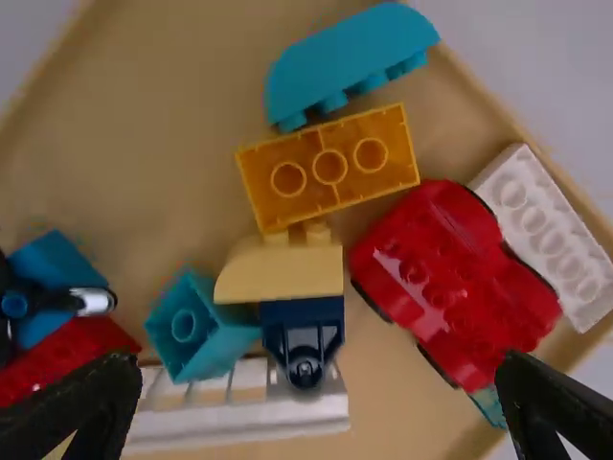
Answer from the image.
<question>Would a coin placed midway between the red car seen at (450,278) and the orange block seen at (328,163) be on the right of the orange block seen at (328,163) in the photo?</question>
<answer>yes</answer>
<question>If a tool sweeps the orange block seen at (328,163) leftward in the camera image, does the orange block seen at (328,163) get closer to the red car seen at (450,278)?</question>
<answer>no</answer>
